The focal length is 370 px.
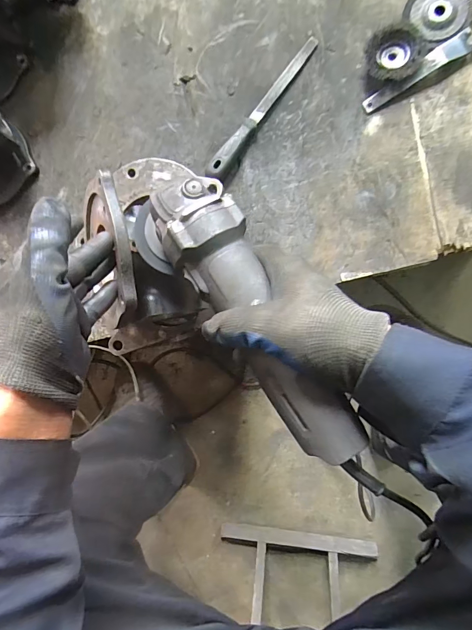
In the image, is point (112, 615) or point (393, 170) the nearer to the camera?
point (112, 615)

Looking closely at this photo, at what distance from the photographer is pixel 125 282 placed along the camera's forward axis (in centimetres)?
34.3

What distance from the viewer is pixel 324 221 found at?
0.600 metres

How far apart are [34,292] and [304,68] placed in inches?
23.33

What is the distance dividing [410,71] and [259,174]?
0.257m

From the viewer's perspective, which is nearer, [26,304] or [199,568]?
[26,304]

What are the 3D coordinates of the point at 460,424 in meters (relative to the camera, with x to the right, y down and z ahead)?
(0.130, 0.064, 0.217)

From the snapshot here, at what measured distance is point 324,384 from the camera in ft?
0.897

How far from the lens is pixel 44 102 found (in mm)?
672

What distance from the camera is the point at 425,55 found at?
0.578 meters

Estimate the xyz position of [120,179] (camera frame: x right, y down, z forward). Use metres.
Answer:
(-0.150, -0.173, 0.480)

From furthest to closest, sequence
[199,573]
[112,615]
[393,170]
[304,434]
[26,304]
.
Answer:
[199,573]
[393,170]
[112,615]
[304,434]
[26,304]

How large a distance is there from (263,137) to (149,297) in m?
0.376

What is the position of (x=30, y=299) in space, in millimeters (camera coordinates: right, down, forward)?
(-128, -9, 223)

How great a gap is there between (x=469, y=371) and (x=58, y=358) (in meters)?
0.250

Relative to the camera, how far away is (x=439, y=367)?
0.222 m

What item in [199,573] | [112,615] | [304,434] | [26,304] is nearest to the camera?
[26,304]

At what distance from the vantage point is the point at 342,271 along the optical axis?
584mm

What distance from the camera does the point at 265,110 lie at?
0.615 meters

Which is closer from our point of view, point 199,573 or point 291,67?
point 291,67

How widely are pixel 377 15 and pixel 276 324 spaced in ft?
2.045

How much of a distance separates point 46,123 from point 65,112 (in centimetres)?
4.2

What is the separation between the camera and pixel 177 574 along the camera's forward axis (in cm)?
69.8
